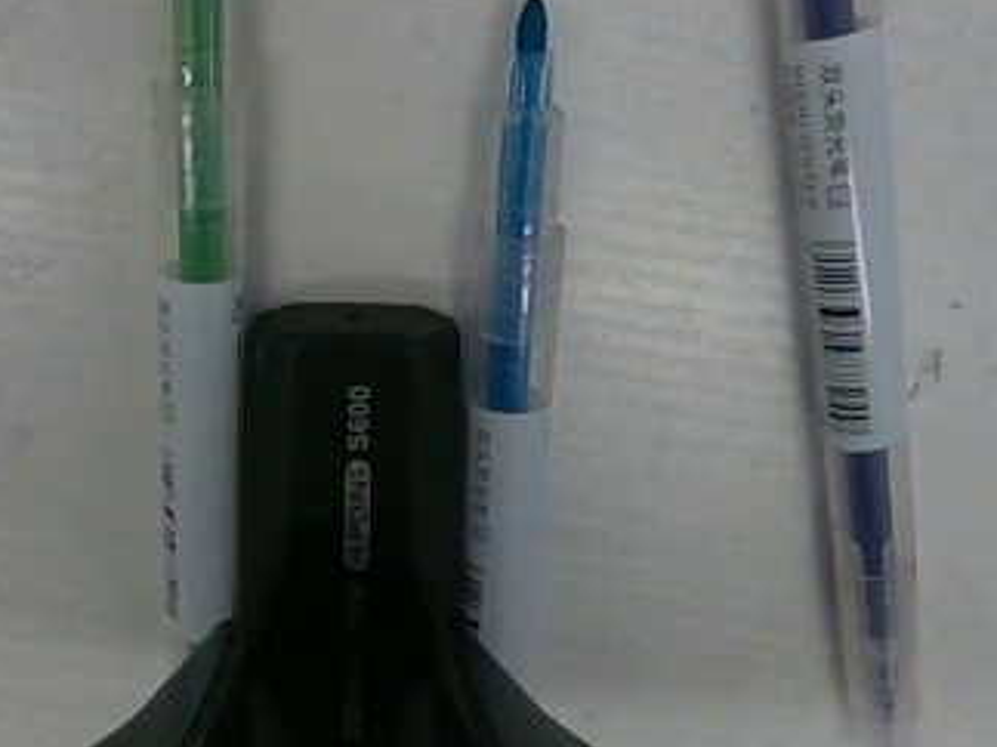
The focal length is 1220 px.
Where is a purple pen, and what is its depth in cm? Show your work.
Location: (831, 177)
Edge pixels: (799, 235), (897, 227)
Size in pixels = √((897 - 799)² + (235 - 227)²) = 98 px
Real size ≈ 1.0 cm
Distance = focal length · real size / size in pixels = 1220 · 1.0 / 98 = 12.4 cm
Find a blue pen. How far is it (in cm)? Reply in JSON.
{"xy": [523, 208], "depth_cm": 13.1}
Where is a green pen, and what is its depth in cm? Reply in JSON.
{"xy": [199, 177], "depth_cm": 13.0}
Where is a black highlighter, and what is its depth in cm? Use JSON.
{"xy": [350, 538], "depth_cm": 14.2}
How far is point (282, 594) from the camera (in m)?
0.145
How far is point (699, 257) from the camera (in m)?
0.140
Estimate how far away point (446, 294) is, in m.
0.141
